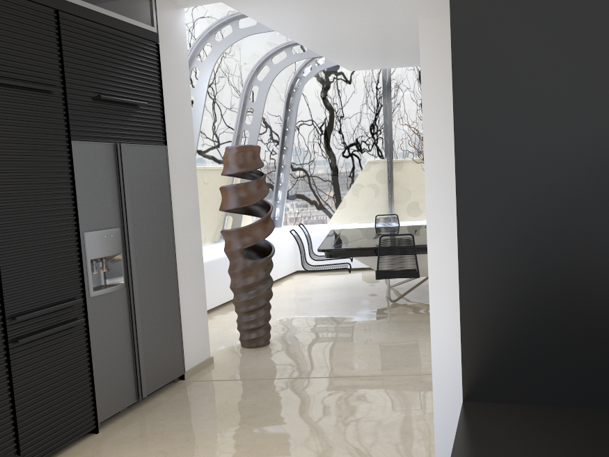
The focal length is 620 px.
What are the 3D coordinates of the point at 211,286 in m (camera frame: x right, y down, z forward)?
(-1.09, 0.68, 7.24)

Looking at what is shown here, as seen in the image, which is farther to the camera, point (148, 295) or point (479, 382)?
point (148, 295)

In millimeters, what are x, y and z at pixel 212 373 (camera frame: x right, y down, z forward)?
(-733, 1155, 4918)

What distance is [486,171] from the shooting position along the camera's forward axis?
1.62 metres

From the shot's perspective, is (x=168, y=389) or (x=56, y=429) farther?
(x=168, y=389)

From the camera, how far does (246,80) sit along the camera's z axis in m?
8.12

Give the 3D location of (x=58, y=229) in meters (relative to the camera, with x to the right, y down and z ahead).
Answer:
(-1.41, 0.00, 3.58)

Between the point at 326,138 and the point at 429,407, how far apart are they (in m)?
6.47

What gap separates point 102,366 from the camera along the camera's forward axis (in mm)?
3892

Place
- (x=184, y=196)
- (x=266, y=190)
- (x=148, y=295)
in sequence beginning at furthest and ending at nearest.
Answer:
(x=266, y=190)
(x=184, y=196)
(x=148, y=295)

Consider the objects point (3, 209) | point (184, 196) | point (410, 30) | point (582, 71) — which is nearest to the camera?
point (582, 71)

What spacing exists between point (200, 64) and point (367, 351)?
358 centimetres

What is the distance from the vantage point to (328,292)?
811cm

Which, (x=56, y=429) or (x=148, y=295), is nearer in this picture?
(x=56, y=429)

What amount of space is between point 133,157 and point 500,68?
3.15 meters

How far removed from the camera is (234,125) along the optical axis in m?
8.20

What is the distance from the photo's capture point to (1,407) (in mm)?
3159

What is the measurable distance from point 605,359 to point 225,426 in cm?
272

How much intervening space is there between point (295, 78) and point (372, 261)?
12.3 ft

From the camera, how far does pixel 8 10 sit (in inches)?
130

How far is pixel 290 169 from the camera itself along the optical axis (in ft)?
33.0

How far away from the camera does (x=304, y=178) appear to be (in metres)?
10.1

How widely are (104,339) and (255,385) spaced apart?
120cm
